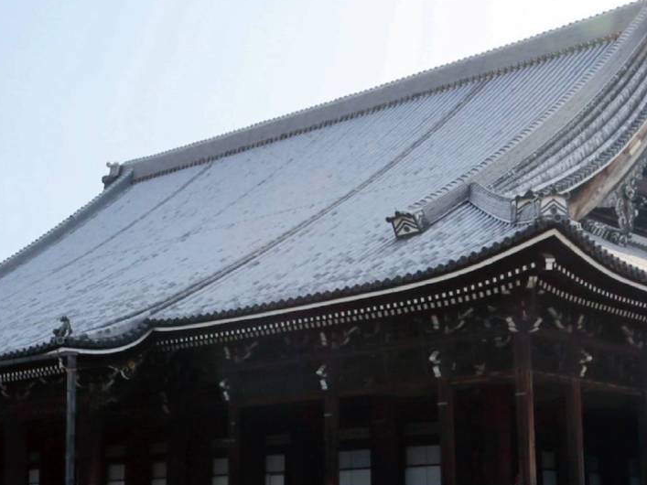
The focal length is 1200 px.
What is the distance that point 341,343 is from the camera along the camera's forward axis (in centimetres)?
2474

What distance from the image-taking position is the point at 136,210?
4297 cm

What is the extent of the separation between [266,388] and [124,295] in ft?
20.3

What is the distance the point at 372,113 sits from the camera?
39399mm

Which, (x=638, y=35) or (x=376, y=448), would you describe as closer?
(x=376, y=448)

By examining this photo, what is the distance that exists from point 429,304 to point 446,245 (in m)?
1.16

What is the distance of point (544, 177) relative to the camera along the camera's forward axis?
25.8 meters

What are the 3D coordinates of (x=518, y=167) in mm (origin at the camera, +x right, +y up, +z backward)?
(4296, 1662, -26332)

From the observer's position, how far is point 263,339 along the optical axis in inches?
1023

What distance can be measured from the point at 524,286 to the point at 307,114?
20766 millimetres

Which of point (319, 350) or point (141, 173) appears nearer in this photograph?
point (319, 350)

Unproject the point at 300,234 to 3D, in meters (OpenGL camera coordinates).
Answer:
(-0.56, 0.19, -29.68)

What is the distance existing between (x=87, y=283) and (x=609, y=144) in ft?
51.0

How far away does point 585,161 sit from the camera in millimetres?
26587

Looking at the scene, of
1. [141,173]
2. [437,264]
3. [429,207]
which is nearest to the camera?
[437,264]

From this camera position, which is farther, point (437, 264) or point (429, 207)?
point (429, 207)

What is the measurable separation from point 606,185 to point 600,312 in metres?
4.44

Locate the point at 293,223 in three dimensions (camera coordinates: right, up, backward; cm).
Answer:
(-78, 48, -3129)

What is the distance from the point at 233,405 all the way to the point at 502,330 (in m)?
7.01

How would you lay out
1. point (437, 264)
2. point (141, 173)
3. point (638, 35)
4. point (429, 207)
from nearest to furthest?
1. point (437, 264)
2. point (429, 207)
3. point (638, 35)
4. point (141, 173)

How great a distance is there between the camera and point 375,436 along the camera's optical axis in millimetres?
26971

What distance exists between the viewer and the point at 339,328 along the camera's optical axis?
2471 centimetres

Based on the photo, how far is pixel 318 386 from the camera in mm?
25196
